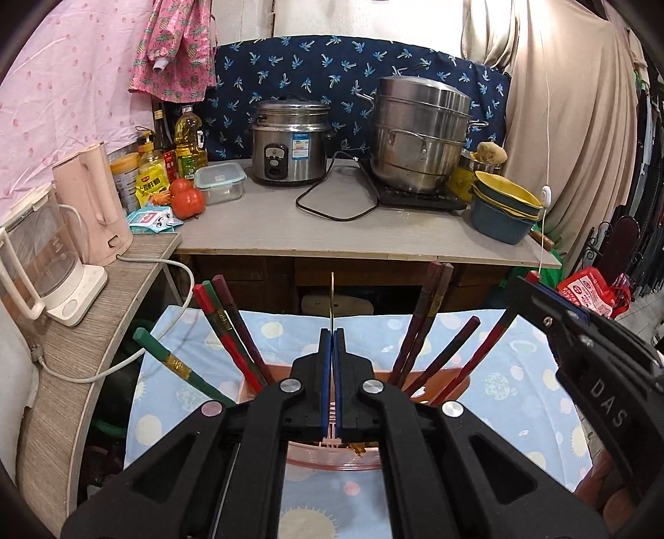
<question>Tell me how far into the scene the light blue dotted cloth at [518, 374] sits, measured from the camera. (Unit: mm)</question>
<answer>approximately 325 millimeters</answer>
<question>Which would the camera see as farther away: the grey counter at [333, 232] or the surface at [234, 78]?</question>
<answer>the surface at [234, 78]</answer>
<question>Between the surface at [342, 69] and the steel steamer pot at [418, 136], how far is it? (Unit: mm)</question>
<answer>approximately 468 millimeters</answer>
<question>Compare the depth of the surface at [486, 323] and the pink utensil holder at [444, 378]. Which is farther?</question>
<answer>the surface at [486, 323]</answer>
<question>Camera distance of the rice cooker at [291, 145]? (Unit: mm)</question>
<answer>approximately 651 millimeters</answer>
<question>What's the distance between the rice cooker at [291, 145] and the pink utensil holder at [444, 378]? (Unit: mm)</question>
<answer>approximately 670 millimeters</answer>
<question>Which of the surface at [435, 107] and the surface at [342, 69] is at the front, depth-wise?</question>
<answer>the surface at [435, 107]</answer>
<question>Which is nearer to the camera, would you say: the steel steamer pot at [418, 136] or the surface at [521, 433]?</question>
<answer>the surface at [521, 433]</answer>
